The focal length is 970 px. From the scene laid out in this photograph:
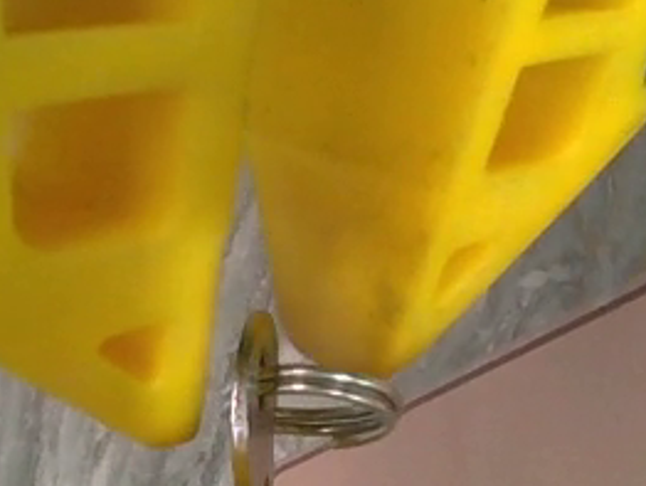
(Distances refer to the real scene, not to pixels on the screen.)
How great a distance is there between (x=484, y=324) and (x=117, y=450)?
200 mm

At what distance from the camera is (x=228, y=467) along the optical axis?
1.160ft

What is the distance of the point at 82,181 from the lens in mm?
59

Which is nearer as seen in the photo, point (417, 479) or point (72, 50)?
point (72, 50)

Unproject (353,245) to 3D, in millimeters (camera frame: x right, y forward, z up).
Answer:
(2, 75, 0)

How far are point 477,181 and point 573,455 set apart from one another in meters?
0.199

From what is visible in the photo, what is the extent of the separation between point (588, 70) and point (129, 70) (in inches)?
1.33

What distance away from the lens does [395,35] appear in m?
0.065

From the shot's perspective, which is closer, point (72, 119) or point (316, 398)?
point (72, 119)

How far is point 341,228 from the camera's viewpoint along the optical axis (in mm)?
75

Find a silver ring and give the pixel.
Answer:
(331, 403)

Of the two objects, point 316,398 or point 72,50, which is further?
point 316,398

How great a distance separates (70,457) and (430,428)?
0.737 ft

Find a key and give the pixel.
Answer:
(247,408)

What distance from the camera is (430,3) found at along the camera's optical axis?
0.203 feet

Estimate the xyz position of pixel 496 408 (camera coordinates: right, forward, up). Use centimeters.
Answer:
(4.7, 27.3, -4.5)

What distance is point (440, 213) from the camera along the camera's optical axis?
68 mm

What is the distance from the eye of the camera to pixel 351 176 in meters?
0.073

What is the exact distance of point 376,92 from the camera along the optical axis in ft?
0.222
